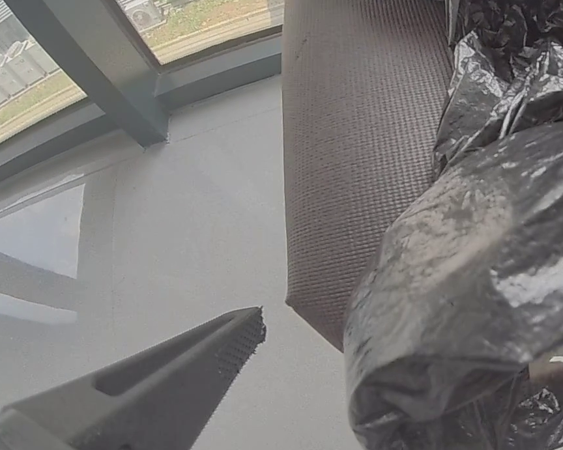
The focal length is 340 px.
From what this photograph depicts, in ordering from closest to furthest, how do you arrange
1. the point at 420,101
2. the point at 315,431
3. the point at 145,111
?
the point at 420,101
the point at 315,431
the point at 145,111

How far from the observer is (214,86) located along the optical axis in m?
0.75

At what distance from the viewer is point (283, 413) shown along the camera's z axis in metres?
0.52

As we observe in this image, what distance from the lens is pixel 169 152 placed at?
0.78m

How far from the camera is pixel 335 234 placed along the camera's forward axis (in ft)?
0.41

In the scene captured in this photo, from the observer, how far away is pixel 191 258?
66.6 centimetres

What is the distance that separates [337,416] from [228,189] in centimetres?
44.2

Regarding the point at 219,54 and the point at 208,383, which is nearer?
the point at 208,383

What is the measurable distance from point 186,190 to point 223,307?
25.3 centimetres

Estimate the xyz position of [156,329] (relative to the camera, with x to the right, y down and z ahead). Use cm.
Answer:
(-23.2, 19.1, 64.1)

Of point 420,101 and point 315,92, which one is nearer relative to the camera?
point 420,101

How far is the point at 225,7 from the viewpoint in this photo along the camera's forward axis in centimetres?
64.8

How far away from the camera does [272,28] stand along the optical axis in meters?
0.71

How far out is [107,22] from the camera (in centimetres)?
58.0

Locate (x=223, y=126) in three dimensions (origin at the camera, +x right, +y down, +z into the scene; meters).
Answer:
(-0.135, -0.211, 0.751)

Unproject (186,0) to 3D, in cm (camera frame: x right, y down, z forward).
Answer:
(-22.8, -43.8, 62.4)

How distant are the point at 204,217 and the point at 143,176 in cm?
21.1

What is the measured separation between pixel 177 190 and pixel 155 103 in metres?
0.20

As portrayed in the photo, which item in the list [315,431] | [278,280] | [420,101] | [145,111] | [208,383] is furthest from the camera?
[145,111]

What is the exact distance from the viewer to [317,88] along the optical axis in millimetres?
147

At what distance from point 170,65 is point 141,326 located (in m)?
0.56

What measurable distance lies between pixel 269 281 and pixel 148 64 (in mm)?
535

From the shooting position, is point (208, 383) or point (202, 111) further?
point (202, 111)
